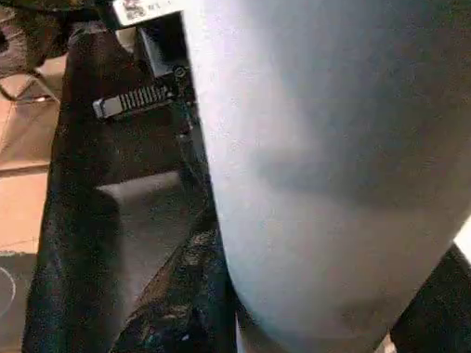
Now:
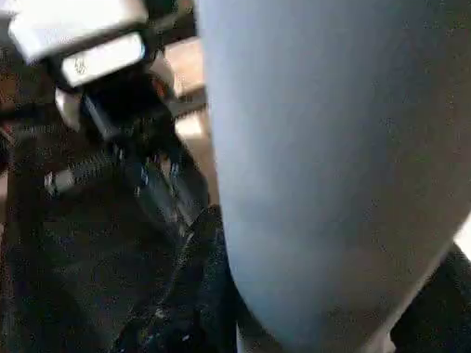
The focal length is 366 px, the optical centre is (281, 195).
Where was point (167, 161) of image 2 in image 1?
hidden
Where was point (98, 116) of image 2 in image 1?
[151, 52]
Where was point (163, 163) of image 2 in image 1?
hidden
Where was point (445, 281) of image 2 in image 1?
on the gripper
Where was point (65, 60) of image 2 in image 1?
[119, 1]
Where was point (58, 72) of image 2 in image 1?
[110, 13]
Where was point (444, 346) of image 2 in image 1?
on the gripper
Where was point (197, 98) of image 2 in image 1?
hidden
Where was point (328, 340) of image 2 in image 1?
on the gripper
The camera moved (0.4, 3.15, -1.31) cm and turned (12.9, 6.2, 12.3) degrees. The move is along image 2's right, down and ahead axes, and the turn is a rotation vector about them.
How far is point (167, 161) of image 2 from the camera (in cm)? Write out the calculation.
Match in image 1: hidden, so can't triangulate
Depth by eye ≈ 23.6 cm
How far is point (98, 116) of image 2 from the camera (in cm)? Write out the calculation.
Match in image 1: (151, 52)
Lens distortion: small
Without the rotation = (151, 52) rotated by (-12.9, -6.2, -12.3) degrees = (94, 170)
Disparity in y = 170 - 116 = 54 px
Pixels from centre = 170 - 195 = -25 px
Depth = (focal length · move down - pixels from centre · move ahead) / disparity = (366 · 3.15 - (-25) · (-1.31)) / 54 = (1152.9 - 32.75) / 54 = 1120.15 / 54 = 20.7 cm
